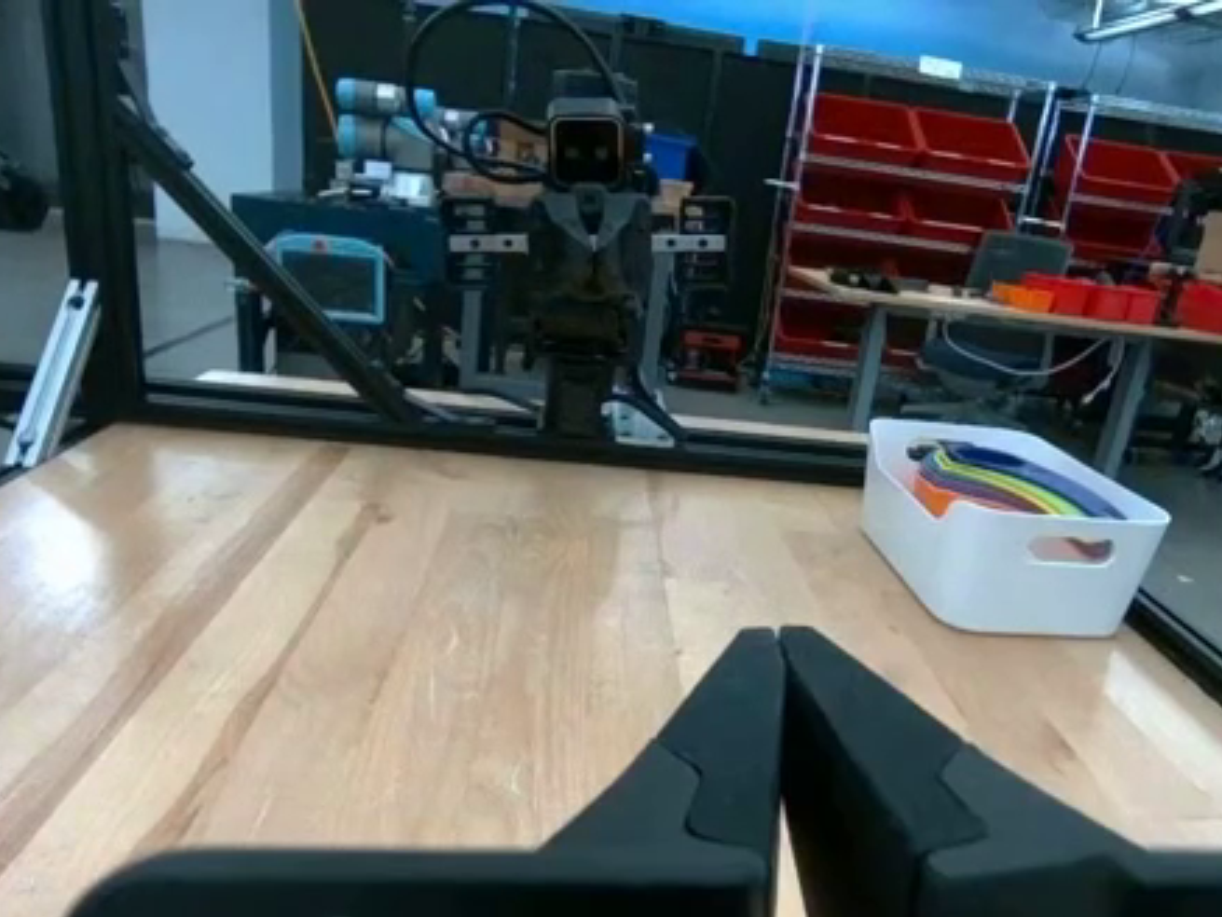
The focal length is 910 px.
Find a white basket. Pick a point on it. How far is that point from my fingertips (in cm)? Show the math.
Where the fingertips would meet: at (771, 663), depth: about 10.9 cm
White basket: at (963, 557), depth: about 51.9 cm
Ahead = object depth - fingertip depth = 51.9 - 10.9 = 41.0 cm
Right of the fingertips: about 15.0 cm
Down from the fingertips: about 1.0 cm
Total distance = sqrt(ahead^2 + right^2 + down^2) = sqrt(41.0^2 + 15.0^2 + 1.0^2) = 43.7 cm
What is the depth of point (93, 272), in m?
0.641
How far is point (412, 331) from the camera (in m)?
2.708
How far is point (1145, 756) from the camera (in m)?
0.431
